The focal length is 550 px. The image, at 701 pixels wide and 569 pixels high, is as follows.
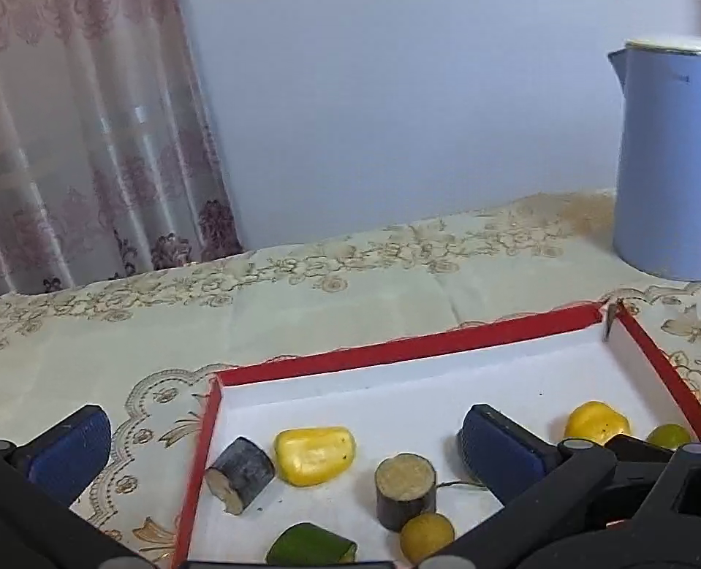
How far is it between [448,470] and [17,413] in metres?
0.382

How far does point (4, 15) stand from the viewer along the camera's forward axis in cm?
74.6

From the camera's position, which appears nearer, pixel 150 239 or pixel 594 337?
pixel 594 337

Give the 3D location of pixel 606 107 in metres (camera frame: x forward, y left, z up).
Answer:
(1.037, -0.554, 0.370)

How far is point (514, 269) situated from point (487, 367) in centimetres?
17.6

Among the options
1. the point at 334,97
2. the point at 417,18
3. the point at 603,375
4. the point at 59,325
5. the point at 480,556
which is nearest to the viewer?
the point at 480,556

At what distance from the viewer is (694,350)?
0.386m

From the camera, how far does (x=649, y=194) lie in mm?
483

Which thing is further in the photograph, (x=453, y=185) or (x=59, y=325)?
(x=453, y=185)

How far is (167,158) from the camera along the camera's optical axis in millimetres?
1259

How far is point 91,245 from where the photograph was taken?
3.327 feet

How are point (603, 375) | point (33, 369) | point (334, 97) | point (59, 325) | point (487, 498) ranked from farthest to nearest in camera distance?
point (334, 97) > point (59, 325) > point (33, 369) > point (603, 375) > point (487, 498)

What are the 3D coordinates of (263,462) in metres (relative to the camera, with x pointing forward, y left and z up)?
(0.320, 0.052, -0.109)

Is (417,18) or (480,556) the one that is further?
(417,18)

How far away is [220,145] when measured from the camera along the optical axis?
1.345 meters

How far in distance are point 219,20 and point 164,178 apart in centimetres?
41.1

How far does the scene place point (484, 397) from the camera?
0.384 meters

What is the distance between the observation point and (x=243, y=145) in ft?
4.350

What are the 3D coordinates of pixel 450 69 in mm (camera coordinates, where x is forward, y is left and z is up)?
(1095, -222, 457)

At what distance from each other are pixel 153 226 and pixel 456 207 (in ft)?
2.346

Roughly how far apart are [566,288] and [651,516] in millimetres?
471

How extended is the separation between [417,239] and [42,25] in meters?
0.807

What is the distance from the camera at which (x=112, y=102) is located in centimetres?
108.9
